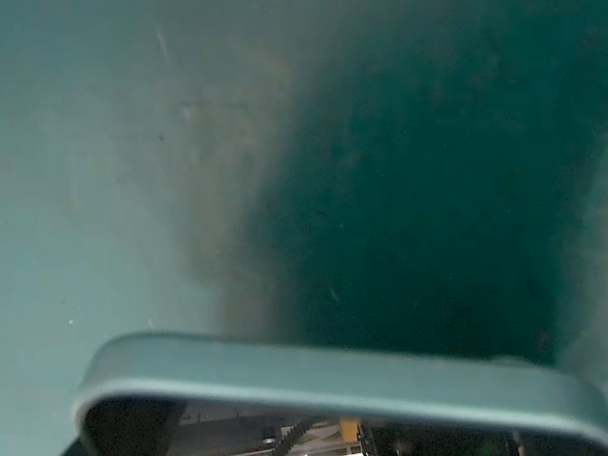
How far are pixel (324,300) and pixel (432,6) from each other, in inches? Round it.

roughly 2 in

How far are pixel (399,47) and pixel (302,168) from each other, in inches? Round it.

roughly 1 in

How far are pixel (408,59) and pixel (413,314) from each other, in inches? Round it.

roughly 2 in

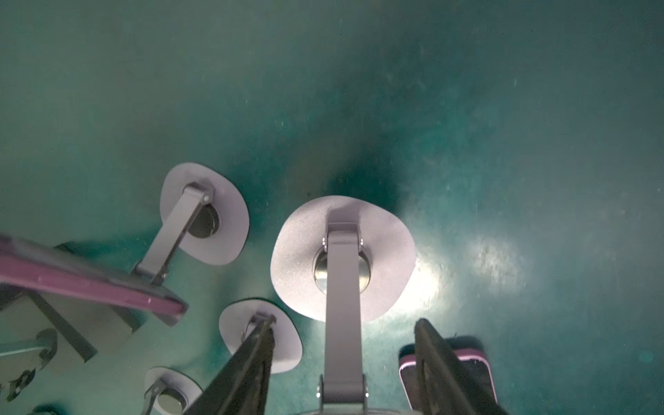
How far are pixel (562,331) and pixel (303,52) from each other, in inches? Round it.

roughly 10 in

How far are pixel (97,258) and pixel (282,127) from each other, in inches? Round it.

roughly 10 in

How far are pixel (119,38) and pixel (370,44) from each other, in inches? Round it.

roughly 7 in

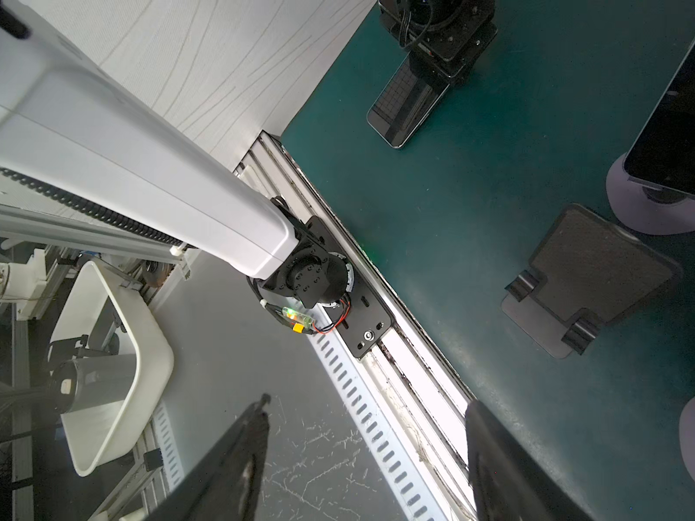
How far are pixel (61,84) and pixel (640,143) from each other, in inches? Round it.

roughly 13 in

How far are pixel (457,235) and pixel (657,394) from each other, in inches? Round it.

roughly 8 in

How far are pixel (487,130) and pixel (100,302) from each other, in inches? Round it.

roughly 35 in

